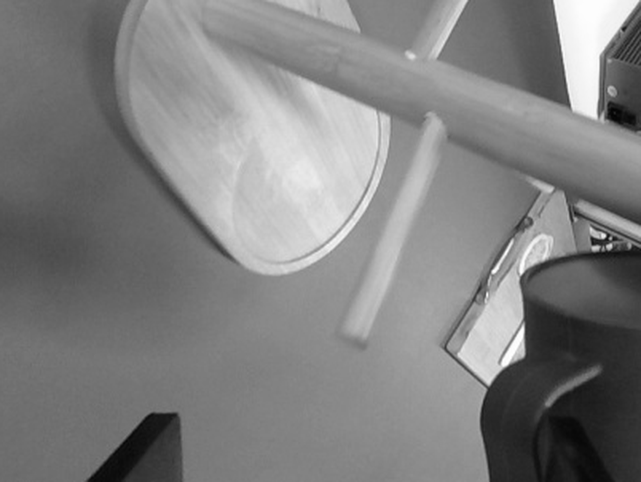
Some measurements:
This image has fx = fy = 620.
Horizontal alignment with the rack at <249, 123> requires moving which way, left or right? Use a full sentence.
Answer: From the hand's current position, the rack at <249, 123> is to the left.
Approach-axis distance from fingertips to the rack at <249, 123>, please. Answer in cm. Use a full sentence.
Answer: Along where the gripper points, the separation between its tips and the rack at <249, 123> is 15.8cm.
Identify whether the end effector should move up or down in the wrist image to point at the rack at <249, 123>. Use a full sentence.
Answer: In the camera picture, the jaws need to travel toward the rack at <249, 123> by going up.
